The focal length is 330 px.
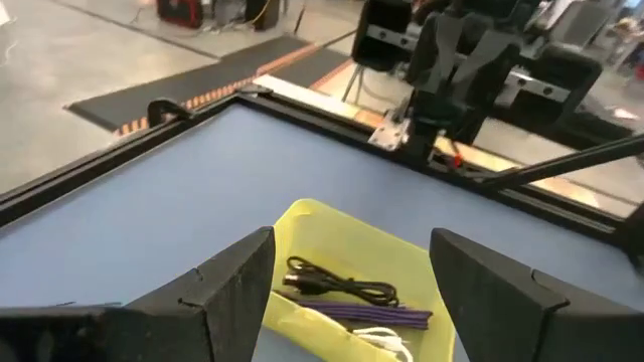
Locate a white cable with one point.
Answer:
(387, 345)

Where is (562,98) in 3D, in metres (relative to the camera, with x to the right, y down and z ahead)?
(0.187, -0.068, 0.253)

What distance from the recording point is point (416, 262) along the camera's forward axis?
1.128ft

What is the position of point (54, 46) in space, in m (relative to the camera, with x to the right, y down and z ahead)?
(-2.189, -1.113, 2.611)

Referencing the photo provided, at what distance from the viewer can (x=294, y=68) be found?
10.562ft

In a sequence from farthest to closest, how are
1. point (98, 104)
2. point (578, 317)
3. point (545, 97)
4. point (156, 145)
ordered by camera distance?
point (98, 104) → point (156, 145) → point (545, 97) → point (578, 317)

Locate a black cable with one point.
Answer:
(342,285)

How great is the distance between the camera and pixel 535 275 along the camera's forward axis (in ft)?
0.23

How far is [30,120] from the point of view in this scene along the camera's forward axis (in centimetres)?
182.4

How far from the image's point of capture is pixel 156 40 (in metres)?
3.13

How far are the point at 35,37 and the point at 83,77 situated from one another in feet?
2.91

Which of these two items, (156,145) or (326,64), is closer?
(156,145)

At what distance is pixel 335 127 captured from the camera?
639 millimetres

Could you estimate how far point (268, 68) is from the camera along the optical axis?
121.92 inches

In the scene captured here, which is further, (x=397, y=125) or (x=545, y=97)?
(x=397, y=125)

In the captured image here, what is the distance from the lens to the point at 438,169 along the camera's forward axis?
583 mm

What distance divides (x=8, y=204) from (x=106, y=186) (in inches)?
3.61

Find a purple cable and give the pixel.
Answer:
(358, 312)

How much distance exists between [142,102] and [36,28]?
1636mm

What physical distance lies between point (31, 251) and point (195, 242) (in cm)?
15.4
